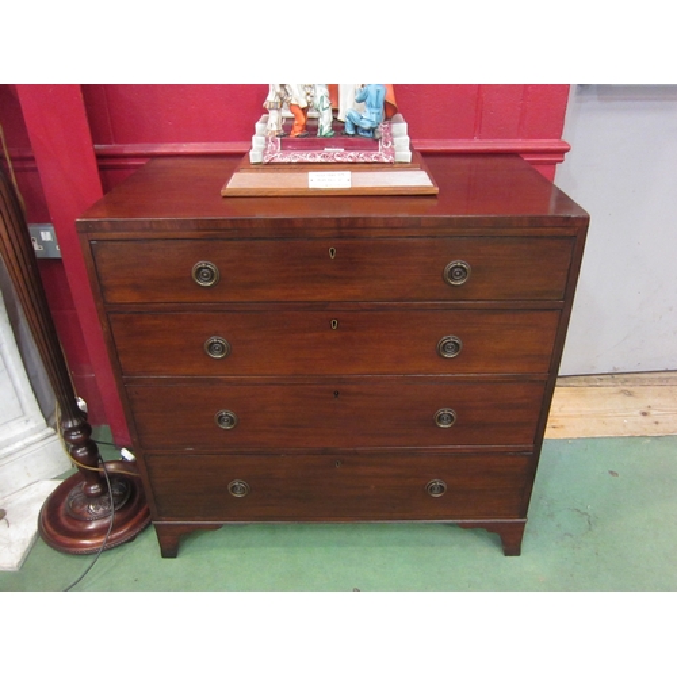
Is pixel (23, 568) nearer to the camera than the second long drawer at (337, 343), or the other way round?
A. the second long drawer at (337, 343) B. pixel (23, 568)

A.

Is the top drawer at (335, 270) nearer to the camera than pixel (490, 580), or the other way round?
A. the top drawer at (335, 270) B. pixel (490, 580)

A.

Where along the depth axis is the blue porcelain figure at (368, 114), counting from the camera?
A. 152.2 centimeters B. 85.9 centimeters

A.

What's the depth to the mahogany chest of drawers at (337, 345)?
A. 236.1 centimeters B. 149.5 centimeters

B.

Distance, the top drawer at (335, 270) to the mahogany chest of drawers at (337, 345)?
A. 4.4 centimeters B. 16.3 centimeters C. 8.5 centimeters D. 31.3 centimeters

B.

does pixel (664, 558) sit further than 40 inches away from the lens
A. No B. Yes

B.

